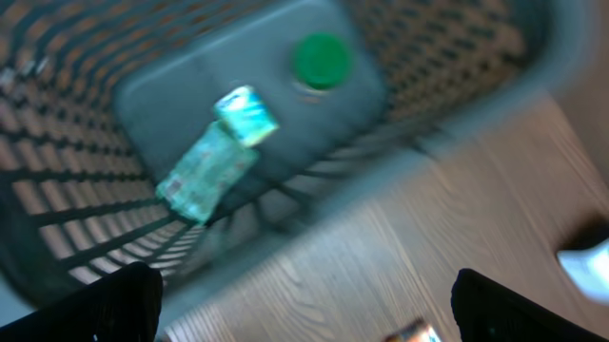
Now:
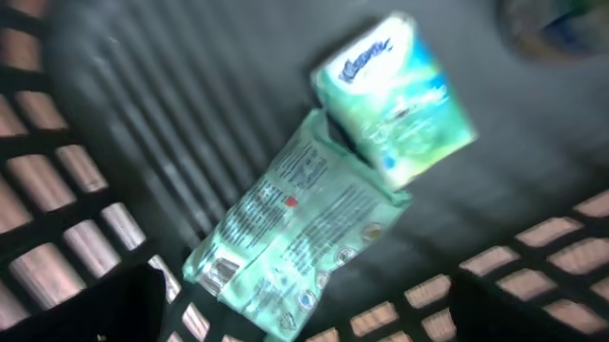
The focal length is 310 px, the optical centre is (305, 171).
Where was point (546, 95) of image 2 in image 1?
[312, 115]
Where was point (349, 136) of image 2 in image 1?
[226, 128]
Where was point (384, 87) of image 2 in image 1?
[238, 109]
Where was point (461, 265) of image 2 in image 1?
[282, 184]
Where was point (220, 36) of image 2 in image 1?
[178, 96]
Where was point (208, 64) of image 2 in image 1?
[173, 106]
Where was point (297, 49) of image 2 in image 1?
[209, 100]
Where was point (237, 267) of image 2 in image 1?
[181, 184]
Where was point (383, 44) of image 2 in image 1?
[237, 95]
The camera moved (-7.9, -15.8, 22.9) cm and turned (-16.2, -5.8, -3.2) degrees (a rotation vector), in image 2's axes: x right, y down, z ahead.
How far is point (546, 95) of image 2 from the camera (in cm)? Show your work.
In image 1: (312, 115)
Lens distortion: small
With the camera's turn undone = (312, 115) rotated by (16.2, 5.8, 3.2) degrees = (352, 17)
Shift in x = 352 − 546 = -194 px
Pixels from centre = 352 − 305 = 47 px
Depth = (focal length × move right − pixels from centre × move ahead) ÷ shift = (310 × (-7.9) − 47 × 22.9) ÷ (-194) = (-2449 − 1076.3) ÷ (-194) = -3525.3 ÷ (-194) = 18.2 cm
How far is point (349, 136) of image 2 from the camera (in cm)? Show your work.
In image 1: (226, 128)
Lens distortion: small
With the camera's turn undone = (226, 128) rotated by (16.2, 5.8, 3.2) degrees = (259, 30)
Shift in y = 30 − 136 = -106 px
Pixels from centre = 30 − 171 = -141 px
Depth = (focal length × move down − pixels from centre × move ahead) ÷ shift = (310 × (-15.8) − (-141) × 22.9) ÷ (-106) = (-4898 − (-3228.9)) ÷ (-106) = -1669.1 ÷ (-106) = 15.7 cm
